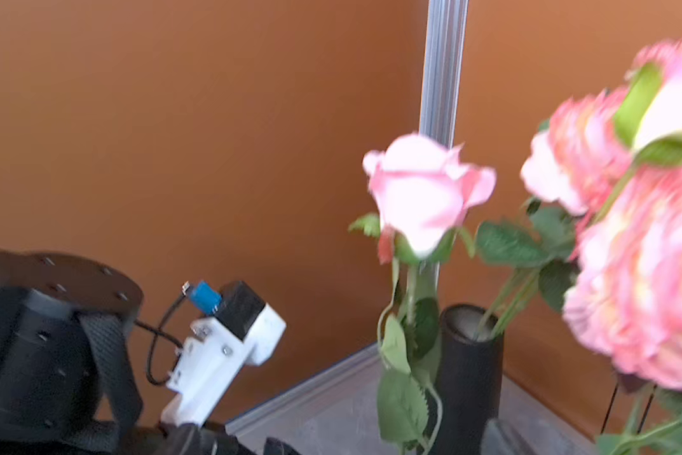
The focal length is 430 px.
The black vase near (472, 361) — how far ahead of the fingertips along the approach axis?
Close to 28.3 centimetres.
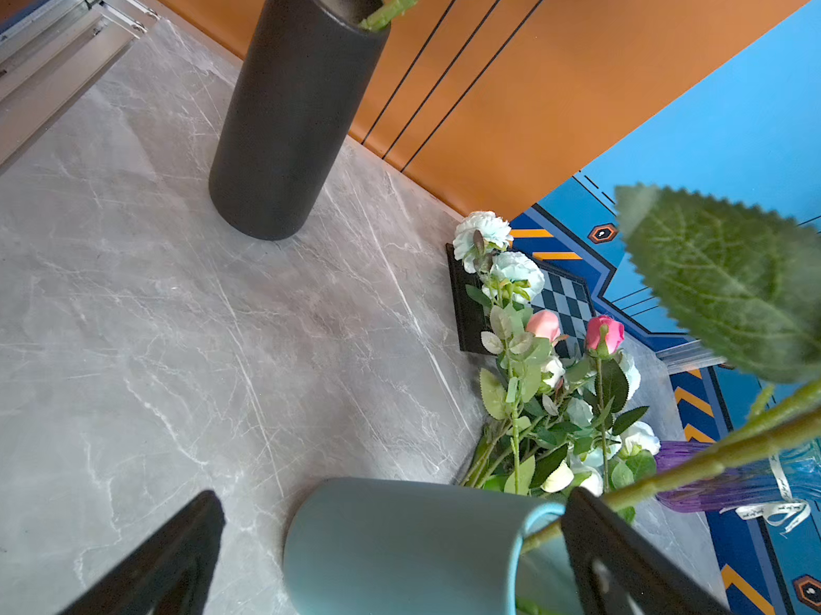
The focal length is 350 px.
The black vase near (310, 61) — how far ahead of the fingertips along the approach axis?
Close to 20.2 centimetres.
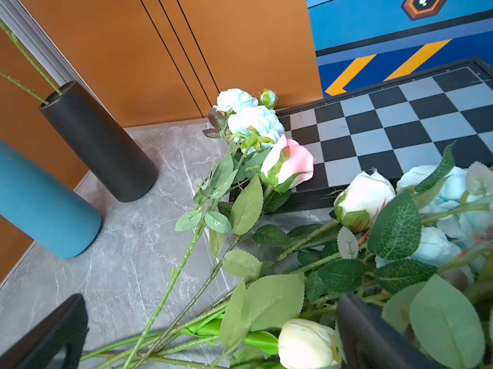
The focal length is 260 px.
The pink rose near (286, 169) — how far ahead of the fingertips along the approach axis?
Close to 18.5 centimetres.
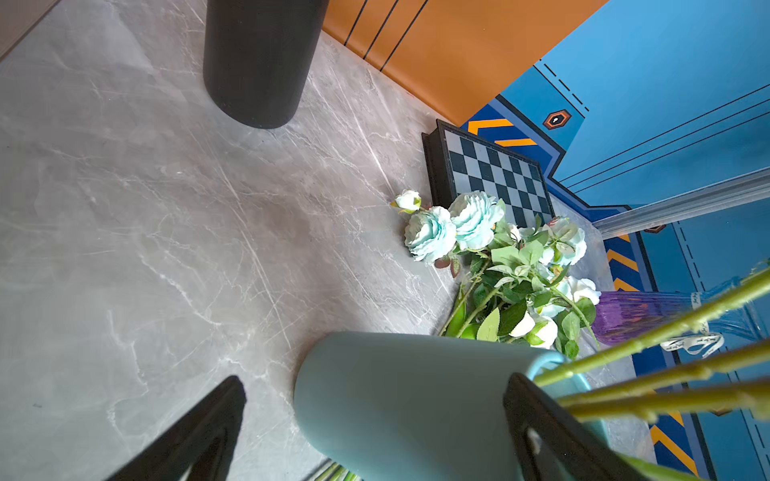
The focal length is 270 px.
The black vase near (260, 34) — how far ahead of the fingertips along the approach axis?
Close to 20.3 centimetres.
